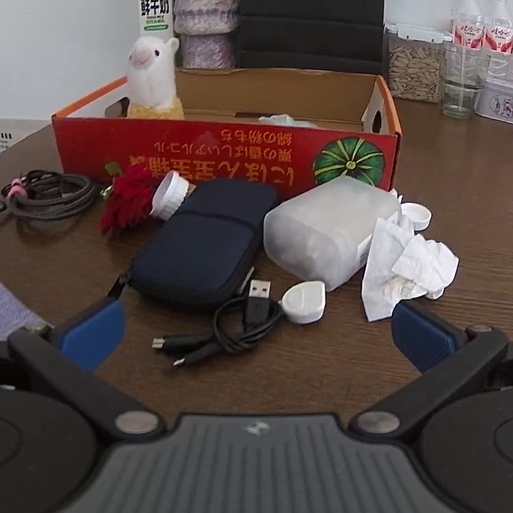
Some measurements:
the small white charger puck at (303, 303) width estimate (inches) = 1.1
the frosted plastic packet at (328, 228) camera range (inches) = 9.9
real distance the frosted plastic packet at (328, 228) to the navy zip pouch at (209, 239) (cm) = 7.7
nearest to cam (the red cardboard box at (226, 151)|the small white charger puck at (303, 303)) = small white charger puck
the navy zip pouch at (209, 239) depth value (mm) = 265
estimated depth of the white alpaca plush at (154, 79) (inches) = 15.4
